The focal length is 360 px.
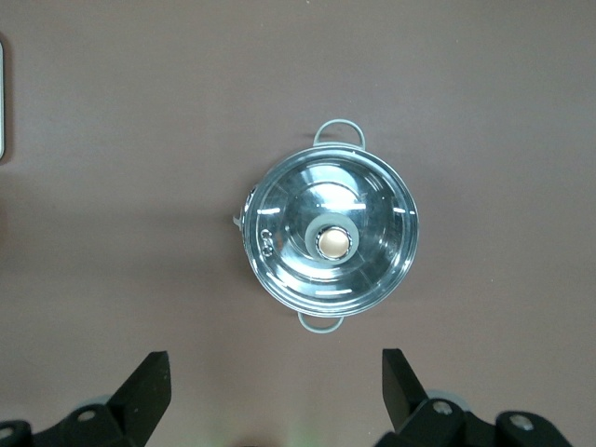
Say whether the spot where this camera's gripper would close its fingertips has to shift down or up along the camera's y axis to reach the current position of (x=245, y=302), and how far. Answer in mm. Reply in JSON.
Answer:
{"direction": "down", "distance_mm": 80}

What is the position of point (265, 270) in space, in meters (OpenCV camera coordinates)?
(-0.049, 0.065, 0.513)

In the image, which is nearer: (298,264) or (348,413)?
(298,264)

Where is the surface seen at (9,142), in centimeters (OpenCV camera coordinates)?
(-49.3, -14.1, 60.5)

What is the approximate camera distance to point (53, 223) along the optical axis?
0.628 m

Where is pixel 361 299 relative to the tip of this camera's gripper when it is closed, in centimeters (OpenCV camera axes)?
(10.1, 5.0, 36.7)

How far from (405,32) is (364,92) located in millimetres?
113

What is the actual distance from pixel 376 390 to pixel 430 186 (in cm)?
39.2

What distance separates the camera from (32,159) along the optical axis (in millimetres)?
609

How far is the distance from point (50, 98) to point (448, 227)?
2.315 feet

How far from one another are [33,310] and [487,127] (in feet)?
2.832

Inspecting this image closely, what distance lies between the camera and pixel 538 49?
0.574 meters

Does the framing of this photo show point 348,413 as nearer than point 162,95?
No

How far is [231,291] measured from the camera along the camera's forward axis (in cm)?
64.8

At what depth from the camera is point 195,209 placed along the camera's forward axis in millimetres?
623

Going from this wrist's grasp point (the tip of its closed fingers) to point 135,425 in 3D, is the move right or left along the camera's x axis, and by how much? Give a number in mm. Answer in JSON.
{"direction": "left", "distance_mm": 44}

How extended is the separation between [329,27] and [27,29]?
48.4cm

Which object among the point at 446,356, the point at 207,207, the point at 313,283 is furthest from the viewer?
the point at 446,356

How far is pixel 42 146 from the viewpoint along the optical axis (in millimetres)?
606

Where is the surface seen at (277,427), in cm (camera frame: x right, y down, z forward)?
(-4.3, 39.3, 69.4)

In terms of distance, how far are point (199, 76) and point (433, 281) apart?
531mm

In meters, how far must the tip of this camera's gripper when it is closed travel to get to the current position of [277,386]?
0.571

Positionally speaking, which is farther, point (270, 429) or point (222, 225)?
point (270, 429)

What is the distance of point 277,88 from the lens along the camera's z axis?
587 millimetres

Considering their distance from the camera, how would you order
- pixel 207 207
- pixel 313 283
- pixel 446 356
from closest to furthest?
pixel 313 283 < pixel 207 207 < pixel 446 356

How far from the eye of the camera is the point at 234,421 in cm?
69.2

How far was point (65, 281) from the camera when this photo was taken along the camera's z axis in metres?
0.646
